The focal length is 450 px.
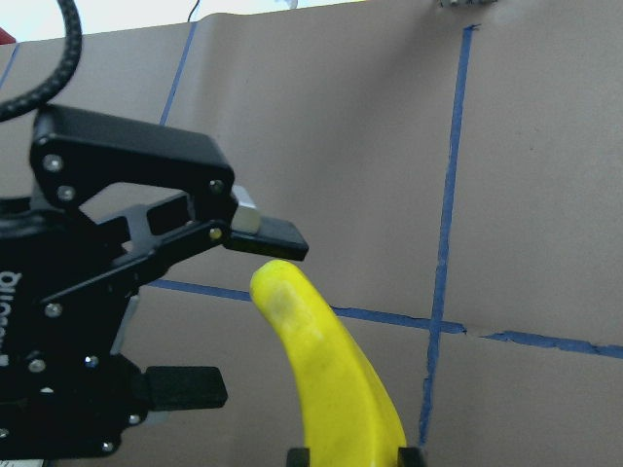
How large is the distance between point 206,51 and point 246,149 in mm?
195

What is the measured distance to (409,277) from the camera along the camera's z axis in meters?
0.441

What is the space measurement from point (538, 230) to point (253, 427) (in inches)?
13.04

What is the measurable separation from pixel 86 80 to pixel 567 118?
694 mm

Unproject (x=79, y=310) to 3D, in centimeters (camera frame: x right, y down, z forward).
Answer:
(-8.8, 3.0, 17.0)

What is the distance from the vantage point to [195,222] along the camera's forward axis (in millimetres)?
184

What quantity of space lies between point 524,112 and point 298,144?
248mm

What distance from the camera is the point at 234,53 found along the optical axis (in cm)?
63.3

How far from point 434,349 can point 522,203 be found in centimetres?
16.2

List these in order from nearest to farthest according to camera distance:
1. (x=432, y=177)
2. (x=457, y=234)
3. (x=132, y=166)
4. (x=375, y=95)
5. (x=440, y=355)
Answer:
(x=132, y=166), (x=440, y=355), (x=457, y=234), (x=432, y=177), (x=375, y=95)

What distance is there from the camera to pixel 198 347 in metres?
0.494

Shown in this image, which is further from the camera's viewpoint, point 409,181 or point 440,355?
point 409,181

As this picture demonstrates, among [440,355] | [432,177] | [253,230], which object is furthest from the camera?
[432,177]

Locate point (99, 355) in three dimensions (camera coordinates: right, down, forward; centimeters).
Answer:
(-8.6, 5.0, 18.1)

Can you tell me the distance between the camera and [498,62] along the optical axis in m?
0.488

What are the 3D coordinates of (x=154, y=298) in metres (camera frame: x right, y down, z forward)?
(-0.189, 0.079, 0.537)

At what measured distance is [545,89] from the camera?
46.0 centimetres

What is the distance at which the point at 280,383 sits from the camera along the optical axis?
0.449 m

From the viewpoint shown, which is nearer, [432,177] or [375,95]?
[432,177]

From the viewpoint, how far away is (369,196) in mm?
487

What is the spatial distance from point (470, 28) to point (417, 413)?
0.419 m

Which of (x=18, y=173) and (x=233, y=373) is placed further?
(x=18, y=173)

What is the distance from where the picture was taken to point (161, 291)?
0.537 m
